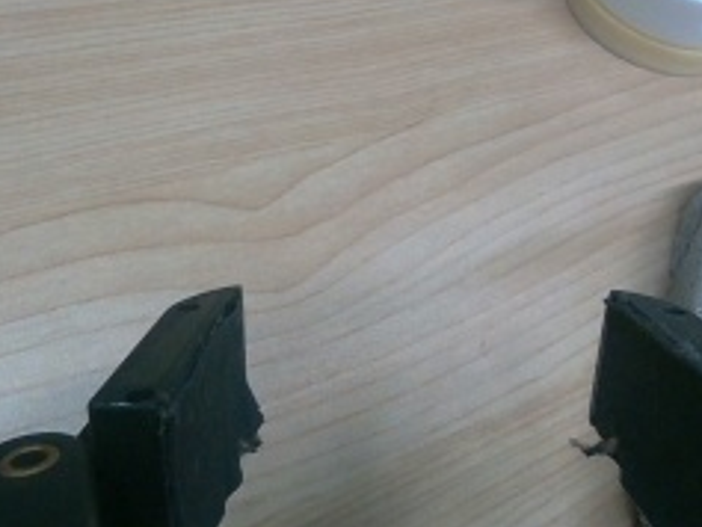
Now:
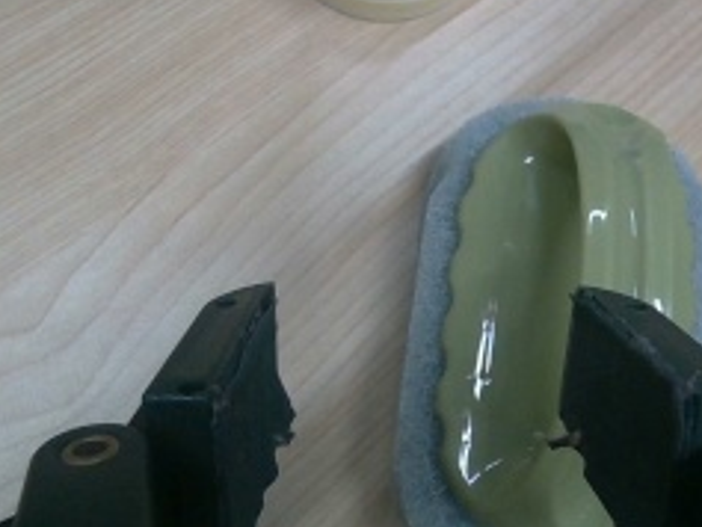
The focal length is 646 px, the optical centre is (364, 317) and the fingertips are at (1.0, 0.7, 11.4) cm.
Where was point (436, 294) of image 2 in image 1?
out of view
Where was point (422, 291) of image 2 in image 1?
out of view
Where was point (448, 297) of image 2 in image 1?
out of view
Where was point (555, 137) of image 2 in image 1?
out of view
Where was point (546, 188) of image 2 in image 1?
out of view
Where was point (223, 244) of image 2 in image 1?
[473, 196]
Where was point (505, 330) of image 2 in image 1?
out of view
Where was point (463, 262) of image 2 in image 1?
out of view
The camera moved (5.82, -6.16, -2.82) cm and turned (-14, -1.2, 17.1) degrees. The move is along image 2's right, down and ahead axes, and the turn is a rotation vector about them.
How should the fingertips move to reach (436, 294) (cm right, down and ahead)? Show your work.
Same point in image 1: out of view, so can't triangulate
Depth ≈ 16.8 cm
Right of the camera = (x - centre x) * depth / focal length = (436 - 364) * 16.8 / 646 = 1.9 cm
Down from the camera = (y - centre y) * depth / focal length = (294 - 317) * 16.8 / 646 = -0.6 cm
From the fingertips = (right, down, depth) - fingertips = (1.9, -0.6, 16.8) - (1.0, 0.7, 11.4) = (0.9, -1.3, 5.4) cm
Is that point where the fingertips would close? no
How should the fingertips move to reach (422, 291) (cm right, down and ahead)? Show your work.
Same point in image 1: out of view, so can't triangulate
Depth ≈ 17.0 cm
Right of the camera = (x - centre x) * depth / focal length = (422 - 364) * 17.0 / 646 = 1.5 cm
Down from the camera = (y - centre y) * depth / focal length = (291 - 317) * 17.0 / 646 = -0.7 cm
From the fingertips = (right, down, depth) - fingertips = (1.5, -0.7, 17.0) - (1.0, 0.7, 11.4) = (0.5, -1.4, 5.6) cm
Is that point where the fingertips would close? no
